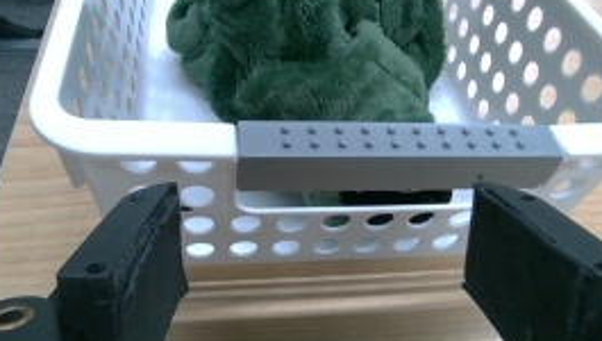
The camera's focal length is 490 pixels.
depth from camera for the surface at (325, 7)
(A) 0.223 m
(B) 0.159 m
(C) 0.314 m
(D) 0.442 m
(B)
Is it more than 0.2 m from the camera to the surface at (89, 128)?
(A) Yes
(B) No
(B)
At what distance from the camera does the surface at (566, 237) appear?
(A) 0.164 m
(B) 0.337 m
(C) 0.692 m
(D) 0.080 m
(D)
